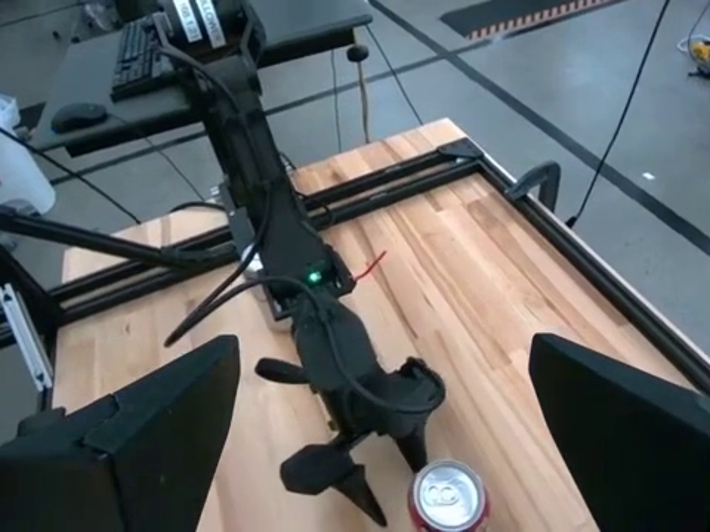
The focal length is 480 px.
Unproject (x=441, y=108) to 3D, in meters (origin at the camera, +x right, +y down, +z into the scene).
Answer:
(0.475, -0.865, 2.647)

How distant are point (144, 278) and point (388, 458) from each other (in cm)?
47.4

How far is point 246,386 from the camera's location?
0.60 meters

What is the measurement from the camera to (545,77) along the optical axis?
272.1 centimetres

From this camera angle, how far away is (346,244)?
755mm

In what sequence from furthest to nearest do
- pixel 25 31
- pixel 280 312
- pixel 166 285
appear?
pixel 25 31, pixel 166 285, pixel 280 312

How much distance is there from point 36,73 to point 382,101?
2772mm

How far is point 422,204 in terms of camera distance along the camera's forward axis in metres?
0.79

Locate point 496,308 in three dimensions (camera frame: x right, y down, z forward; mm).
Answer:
(186, 56, 636)

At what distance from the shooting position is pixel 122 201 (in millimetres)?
2381

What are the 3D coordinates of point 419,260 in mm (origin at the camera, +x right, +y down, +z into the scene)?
(95, -8, 712)

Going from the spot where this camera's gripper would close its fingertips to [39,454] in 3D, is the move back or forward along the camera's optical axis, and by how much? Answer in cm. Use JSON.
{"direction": "back", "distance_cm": 5.3}

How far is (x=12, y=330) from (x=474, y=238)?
2.192ft

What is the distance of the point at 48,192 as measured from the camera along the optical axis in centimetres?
243.9

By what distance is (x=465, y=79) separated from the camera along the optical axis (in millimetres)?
2818

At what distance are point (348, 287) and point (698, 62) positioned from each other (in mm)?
3013

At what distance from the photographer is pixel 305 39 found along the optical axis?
101.4cm

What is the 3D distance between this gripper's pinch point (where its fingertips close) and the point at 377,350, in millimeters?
513

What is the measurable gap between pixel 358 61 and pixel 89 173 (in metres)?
1.93

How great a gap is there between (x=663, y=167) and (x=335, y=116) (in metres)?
1.61

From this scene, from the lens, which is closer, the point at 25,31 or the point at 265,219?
the point at 265,219

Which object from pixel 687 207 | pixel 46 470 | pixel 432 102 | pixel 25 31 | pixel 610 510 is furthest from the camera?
pixel 25 31

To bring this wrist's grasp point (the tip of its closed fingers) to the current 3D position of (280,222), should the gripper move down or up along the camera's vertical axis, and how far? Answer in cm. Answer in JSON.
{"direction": "up", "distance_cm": 6.0}

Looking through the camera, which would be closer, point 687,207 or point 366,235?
point 366,235

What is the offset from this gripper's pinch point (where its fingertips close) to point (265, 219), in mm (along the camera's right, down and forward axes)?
(-91, -62, 332)

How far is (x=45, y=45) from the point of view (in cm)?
399.8
